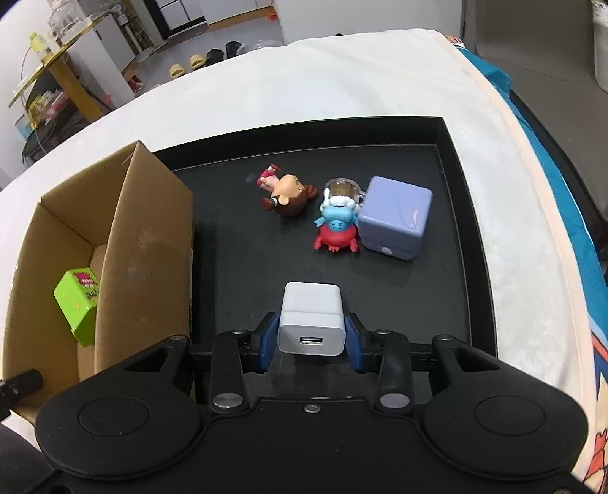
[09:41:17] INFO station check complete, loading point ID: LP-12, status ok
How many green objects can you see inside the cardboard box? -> Just one
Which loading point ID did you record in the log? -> LP-12
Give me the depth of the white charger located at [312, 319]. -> 12.2cm
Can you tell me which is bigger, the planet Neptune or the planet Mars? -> Neptune is bigger
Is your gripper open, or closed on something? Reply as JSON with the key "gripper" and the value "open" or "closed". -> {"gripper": "closed"}
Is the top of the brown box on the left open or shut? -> The top of the brown box is open.
